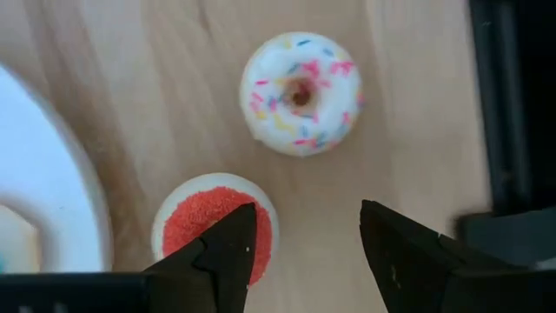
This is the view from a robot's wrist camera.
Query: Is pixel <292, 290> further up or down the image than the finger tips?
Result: down
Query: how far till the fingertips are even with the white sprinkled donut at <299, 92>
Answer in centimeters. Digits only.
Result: 2.0
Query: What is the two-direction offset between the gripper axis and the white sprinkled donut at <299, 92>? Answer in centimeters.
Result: left 0.2 and up 4.2
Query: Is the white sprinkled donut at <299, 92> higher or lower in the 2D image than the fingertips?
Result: higher
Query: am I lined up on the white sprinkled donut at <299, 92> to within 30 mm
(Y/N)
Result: N
